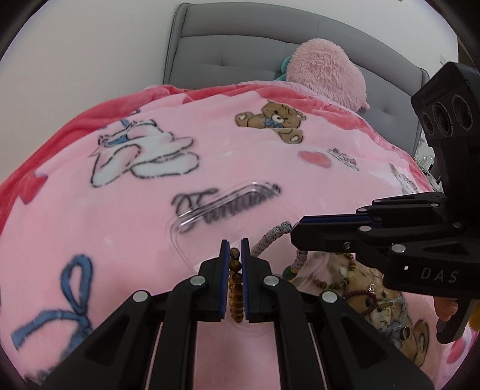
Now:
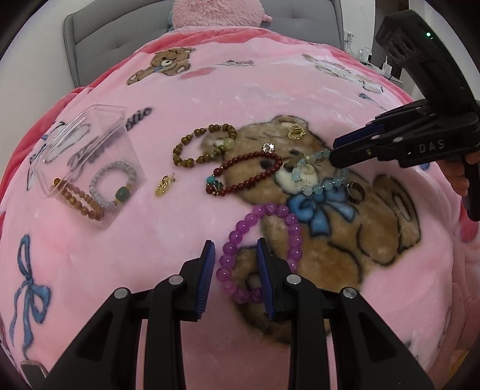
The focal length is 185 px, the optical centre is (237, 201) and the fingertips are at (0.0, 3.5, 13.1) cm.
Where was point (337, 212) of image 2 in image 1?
[393, 345]
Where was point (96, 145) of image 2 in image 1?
[216, 201]
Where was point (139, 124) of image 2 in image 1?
[269, 204]
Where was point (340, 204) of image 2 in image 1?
[396, 340]
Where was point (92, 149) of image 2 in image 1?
[210, 205]
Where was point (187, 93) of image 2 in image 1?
[314, 188]
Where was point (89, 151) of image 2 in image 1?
[206, 206]
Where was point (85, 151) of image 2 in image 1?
[199, 202]
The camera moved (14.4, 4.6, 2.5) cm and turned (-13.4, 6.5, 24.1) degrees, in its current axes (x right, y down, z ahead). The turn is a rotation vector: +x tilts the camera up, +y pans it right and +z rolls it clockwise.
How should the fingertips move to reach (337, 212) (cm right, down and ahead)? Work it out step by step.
Same point in image 1: (393, 345)
Lens distortion: too large to triangulate
Estimated depth ~ 13.3 cm
Right of the camera ~ 8.0 cm
Down from the camera ~ 0.8 cm
Offset = (right, down, depth) - fingertips = (8.0, 0.8, 13.3) - (0.0, 3.5, 13.1) = (8.0, -2.7, 0.2) cm
If I closed now, would that point be between the fingertips? no
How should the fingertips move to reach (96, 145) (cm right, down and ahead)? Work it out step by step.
Same point in image 1: (216, 201)
Lens distortion: too large to triangulate
Estimated depth ~ 20.2 cm
Right of the camera ~ -20.6 cm
Down from the camera ~ -8.3 cm
Offset = (right, down, depth) - fingertips = (-20.6, -8.3, 20.2) - (0.0, 3.5, 13.1) = (-20.6, -11.8, 7.1) cm
If I closed now, would that point be between the fingertips? no
